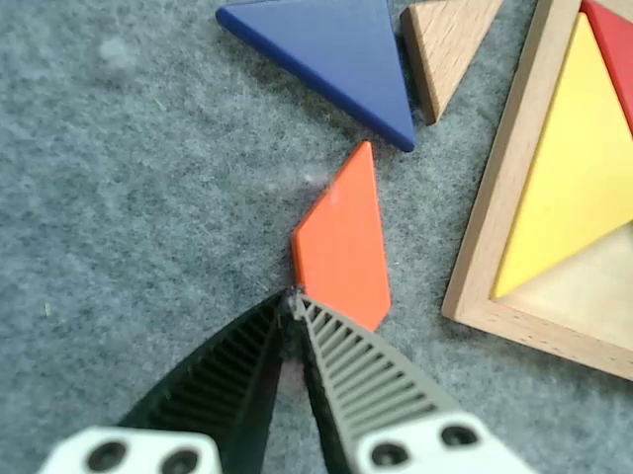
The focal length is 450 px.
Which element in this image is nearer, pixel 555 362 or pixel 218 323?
pixel 218 323

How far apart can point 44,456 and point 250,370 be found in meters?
0.067

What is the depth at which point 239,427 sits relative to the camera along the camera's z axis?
0.081m

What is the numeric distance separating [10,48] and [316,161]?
81 millimetres

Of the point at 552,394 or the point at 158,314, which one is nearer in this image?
the point at 158,314

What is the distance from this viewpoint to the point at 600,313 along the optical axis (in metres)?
0.150

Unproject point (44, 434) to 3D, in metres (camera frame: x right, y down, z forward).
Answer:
(-0.070, 0.051, 0.115)

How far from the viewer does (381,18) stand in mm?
122

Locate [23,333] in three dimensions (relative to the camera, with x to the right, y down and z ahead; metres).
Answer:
(-0.074, 0.024, 0.112)

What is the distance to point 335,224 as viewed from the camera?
121 millimetres

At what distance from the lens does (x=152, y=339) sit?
0.120 meters

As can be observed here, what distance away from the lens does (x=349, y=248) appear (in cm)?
12.2

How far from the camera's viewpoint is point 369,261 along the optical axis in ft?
0.406

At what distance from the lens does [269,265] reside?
0.413 feet

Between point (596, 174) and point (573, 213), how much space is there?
15mm

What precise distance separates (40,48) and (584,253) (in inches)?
6.64

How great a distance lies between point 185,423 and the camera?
0.081 m

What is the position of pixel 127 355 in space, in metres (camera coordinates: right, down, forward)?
(-0.050, 0.031, 0.118)

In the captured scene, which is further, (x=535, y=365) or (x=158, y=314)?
(x=535, y=365)

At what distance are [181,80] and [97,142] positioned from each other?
0.027 m

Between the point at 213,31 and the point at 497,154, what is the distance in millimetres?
90
